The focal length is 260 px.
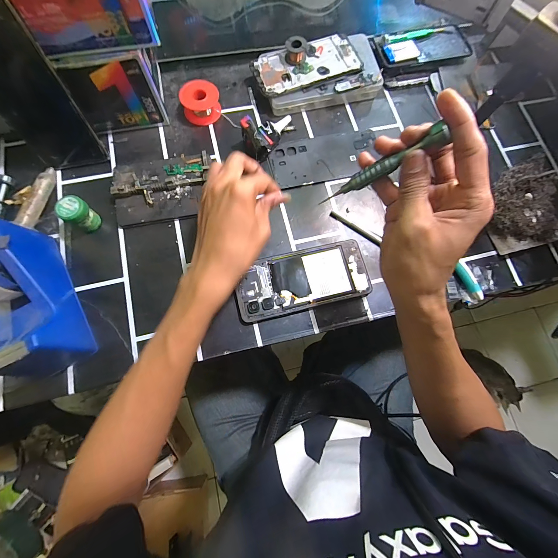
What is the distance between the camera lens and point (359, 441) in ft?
1.135

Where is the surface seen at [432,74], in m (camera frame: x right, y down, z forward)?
(0.246, -0.327, 0.417)

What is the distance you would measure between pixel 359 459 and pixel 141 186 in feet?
1.404

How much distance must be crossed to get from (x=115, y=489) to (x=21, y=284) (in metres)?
0.210

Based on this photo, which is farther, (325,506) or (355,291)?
(355,291)

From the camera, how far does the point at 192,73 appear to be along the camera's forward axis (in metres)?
0.415

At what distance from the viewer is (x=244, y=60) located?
1.378 ft

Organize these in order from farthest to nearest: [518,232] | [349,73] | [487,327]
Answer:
[487,327]
[349,73]
[518,232]

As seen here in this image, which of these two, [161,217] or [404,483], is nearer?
[404,483]

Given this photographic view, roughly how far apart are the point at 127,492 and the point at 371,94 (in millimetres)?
582

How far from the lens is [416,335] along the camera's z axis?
0.256m

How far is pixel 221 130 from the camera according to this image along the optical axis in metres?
0.382

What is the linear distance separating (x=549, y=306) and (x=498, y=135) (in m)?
1.144

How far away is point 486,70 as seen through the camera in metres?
0.426

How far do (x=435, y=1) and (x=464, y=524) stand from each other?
447 mm

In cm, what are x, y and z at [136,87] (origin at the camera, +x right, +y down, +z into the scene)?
(-17.6, -23.6, 32.2)

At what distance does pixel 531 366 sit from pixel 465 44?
4.192 feet

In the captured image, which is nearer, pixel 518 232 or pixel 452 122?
pixel 452 122

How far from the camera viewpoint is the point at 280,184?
361 millimetres

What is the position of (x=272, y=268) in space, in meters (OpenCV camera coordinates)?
(-0.008, -0.013, 0.328)

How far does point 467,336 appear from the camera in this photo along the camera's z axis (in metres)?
1.099

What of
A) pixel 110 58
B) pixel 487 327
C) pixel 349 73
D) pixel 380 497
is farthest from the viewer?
pixel 487 327

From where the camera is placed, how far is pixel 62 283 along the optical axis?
30.0cm
